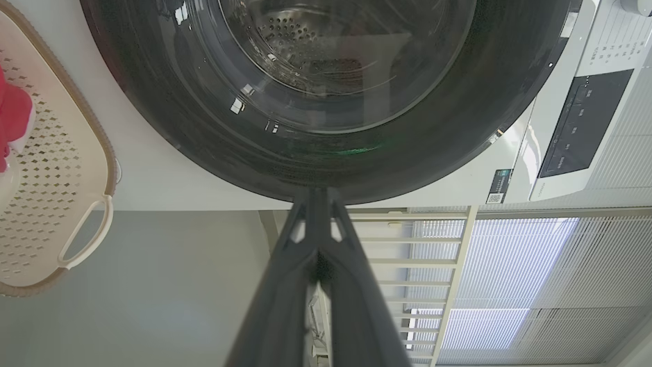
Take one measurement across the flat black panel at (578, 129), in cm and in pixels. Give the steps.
Physical span ≈ 15.2 cm
Edge pixels: (559, 174), (604, 73)
Span in pixels = sqrt((604 - 559)^2 + (174 - 73)^2) = 111 px
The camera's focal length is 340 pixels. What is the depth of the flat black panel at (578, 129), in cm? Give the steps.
Depth = focal length * physical span / span in pixels = 340 * 15.2 / 111 = 46.6 cm
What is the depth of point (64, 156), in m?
0.48
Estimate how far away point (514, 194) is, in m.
0.51
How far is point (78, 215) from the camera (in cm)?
49.7
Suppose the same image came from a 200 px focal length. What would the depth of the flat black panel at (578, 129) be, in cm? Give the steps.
Depth = focal length * physical span / span in pixels = 200 * 15.2 / 111 = 27.4 cm
